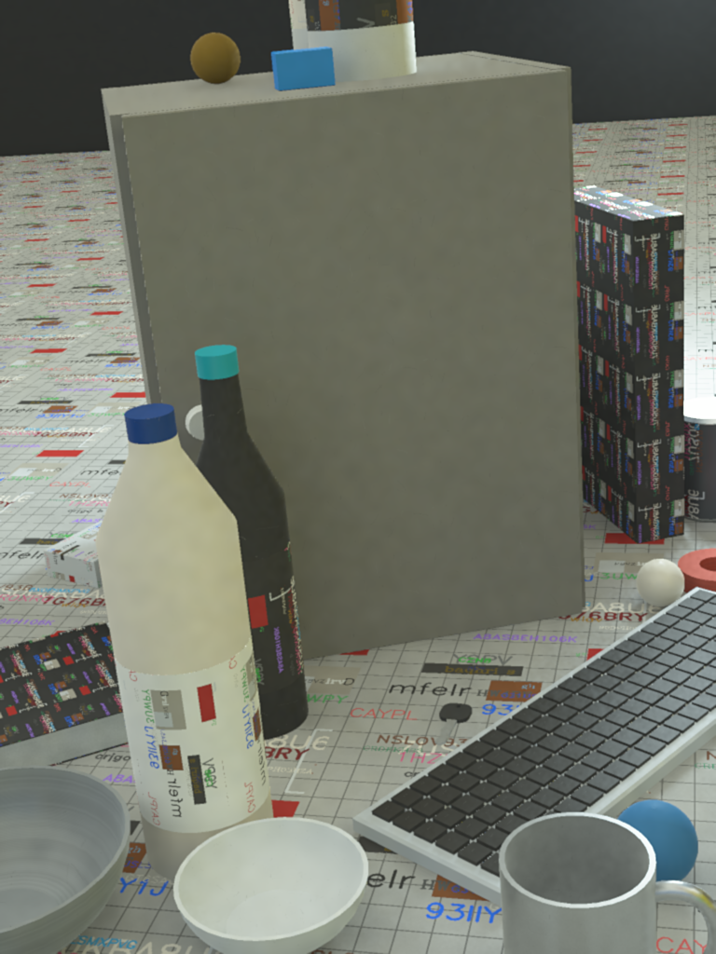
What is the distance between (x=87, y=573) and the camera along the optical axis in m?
1.344

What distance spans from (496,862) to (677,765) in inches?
7.10

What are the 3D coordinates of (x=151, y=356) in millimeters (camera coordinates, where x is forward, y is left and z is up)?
(1066, 161, 94)

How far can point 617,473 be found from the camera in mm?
1352

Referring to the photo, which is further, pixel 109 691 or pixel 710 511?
pixel 710 511

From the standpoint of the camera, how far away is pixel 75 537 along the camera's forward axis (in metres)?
1.395

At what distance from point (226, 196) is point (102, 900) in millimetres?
509

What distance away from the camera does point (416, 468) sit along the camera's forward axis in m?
1.126

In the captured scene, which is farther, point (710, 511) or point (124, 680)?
point (710, 511)

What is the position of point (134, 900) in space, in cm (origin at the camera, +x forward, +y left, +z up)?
(88.4, 14.4, -27.3)

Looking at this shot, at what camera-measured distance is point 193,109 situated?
99.7 cm

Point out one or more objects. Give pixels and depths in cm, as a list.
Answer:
- key [451, 718]: 105.4 cm
- box [631, 361]: 127.6 cm

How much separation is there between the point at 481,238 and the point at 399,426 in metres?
0.164

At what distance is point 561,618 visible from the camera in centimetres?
120.3

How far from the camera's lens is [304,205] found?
1.036 meters

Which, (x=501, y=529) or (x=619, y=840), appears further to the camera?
(x=501, y=529)

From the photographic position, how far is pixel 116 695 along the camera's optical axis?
3.541 feet

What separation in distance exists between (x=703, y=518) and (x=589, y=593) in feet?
0.632
